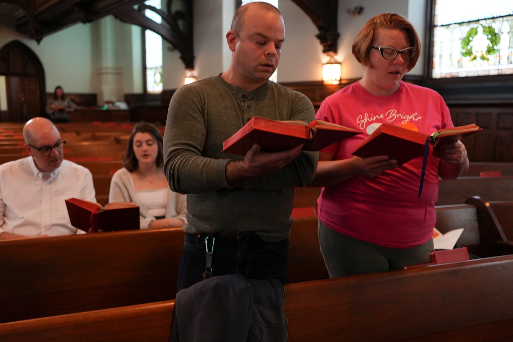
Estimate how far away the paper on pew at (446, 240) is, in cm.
213.3
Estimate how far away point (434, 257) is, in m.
1.587
